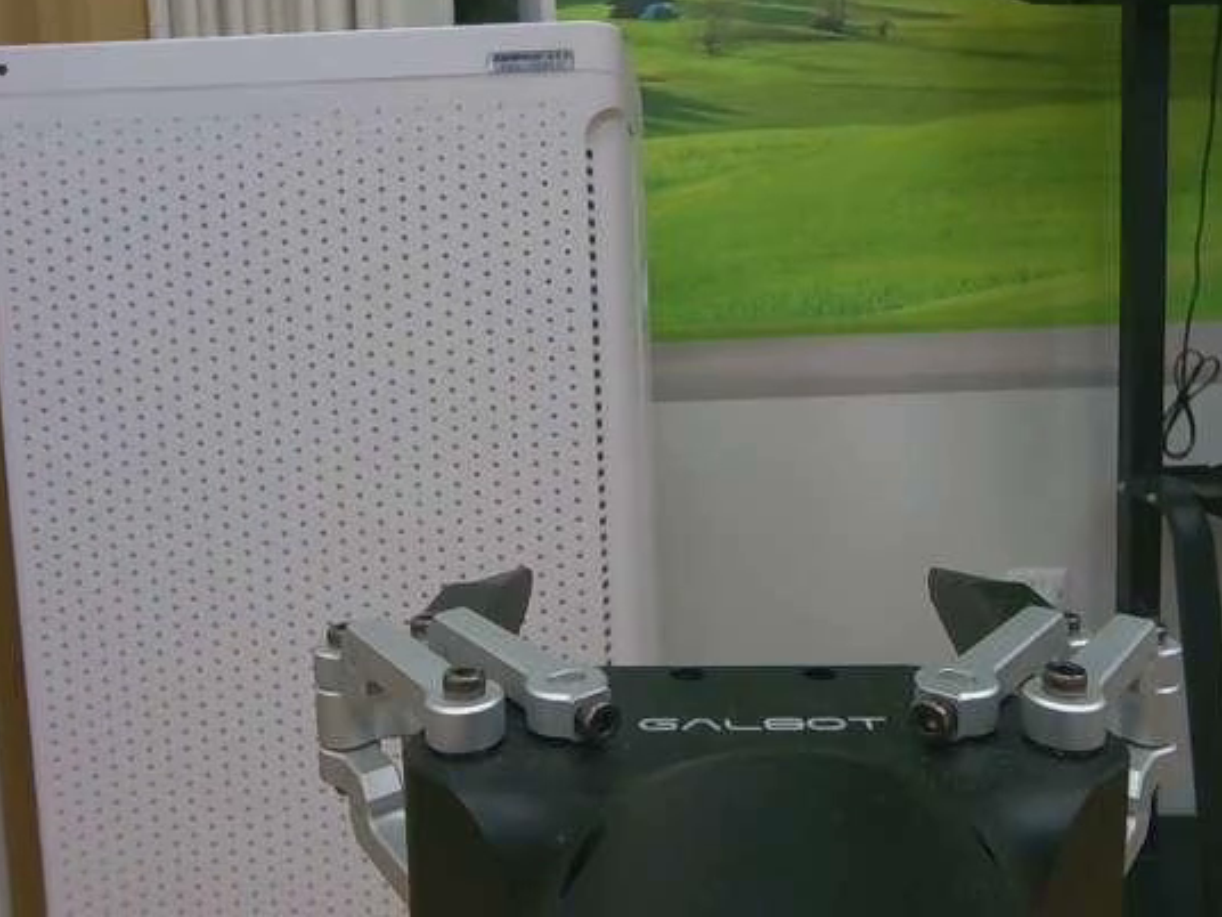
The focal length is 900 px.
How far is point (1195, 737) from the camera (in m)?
0.98
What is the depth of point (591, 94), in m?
0.72
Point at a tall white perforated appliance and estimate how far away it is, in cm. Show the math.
Location: (315, 279)
Edge pixels: (11, 490), (646, 460)
Size in pixels = sqrt((646 - 11)^2 + (490 - 460)^2) = 636 px
True size ≈ 54.7 cm
Depth = focal length * true size / size in pixels = 900 * 54.7 / 636 = 77.4 cm
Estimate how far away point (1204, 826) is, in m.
0.96
